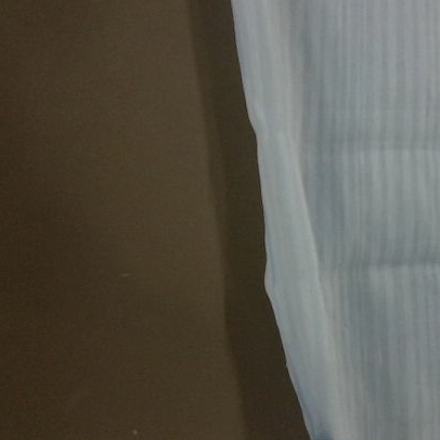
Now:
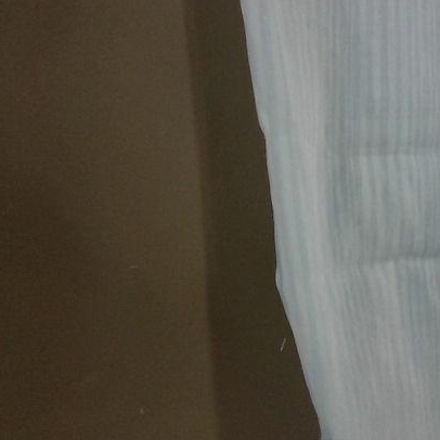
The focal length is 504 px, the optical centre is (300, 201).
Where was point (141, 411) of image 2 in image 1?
[130, 429]
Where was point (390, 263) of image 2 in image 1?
[404, 268]
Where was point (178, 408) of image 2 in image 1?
[170, 426]
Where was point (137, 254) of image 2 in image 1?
[127, 256]
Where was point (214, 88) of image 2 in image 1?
[213, 76]
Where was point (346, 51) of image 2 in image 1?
[358, 36]
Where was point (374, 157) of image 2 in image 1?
[388, 153]
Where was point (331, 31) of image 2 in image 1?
[341, 15]
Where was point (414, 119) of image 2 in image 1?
[432, 111]
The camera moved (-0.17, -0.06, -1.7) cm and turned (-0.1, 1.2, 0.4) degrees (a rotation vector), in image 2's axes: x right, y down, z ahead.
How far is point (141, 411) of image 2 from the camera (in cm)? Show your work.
Same point in image 1: (130, 429)
Lens distortion: small
With the camera's turn undone = (130, 429) rotated by (0.1, -1.2, -0.4) degrees = (120, 431)
Shift in x = 120 - 141 = -21 px
Pixels from centre = 120 - 300 = -180 px
Depth = (focal length × move right - pixels from centre × move ahead) / shift = (504 × (-0.17) - (-180) × (-1.7)) / (-21) = (-85.68 - 306) / (-21) = -391.68 / (-21) = 18.7 cm
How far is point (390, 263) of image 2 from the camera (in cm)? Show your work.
Same point in image 1: (404, 268)
Lens distortion: small
With the camera's turn undone = (404, 268) rotated by (0.1, -1.2, -0.4) degrees = (393, 266)
Shift in x = 393 - 390 = 3 px, too small to triangulate
Depth by eye ≈ 19.6 cm
